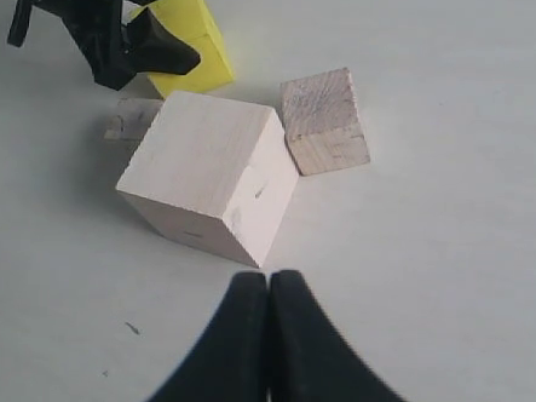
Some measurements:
Which of the yellow cube seen at (x=183, y=12) or the wood cube seen at (x=209, y=176) has the larger y coordinate if y increases upward in the image?
Answer:
the yellow cube
Suppose you stand behind the camera facing the same way. Which shoulder, left or right, is the yellow cube seen at (x=183, y=12) closer to?
Answer:
left
